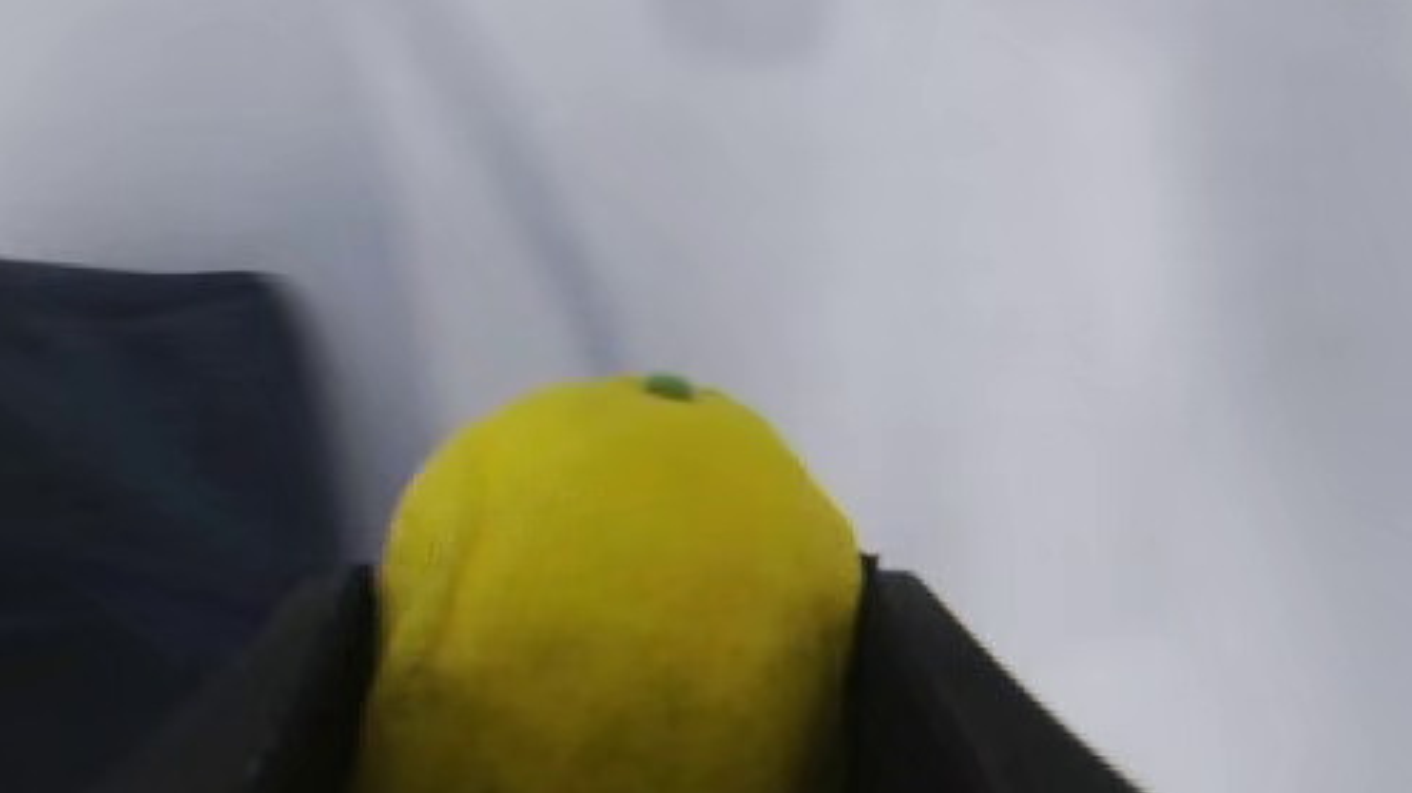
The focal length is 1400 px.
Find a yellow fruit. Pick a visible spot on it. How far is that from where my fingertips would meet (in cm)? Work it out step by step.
Where the fingertips would meet: at (600, 670), depth ~ 12.1 cm
Yellow fruit: at (623, 577), depth ~ 10.1 cm
Forward = object depth - fingertip depth = 10.1 - 12.1 = -2.0 cm
Right of the fingertips ~ 0.2 cm
Down from the fingertips ~ -1.1 cm
Distance = sqrt(forward**2 + right**2 + down**2) = sqrt((-2.0)**2 + 0.2**2 + (-1.1)**2) = 2.3 cm
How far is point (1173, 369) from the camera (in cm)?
27.9
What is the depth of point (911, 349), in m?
0.30
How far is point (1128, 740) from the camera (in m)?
0.28
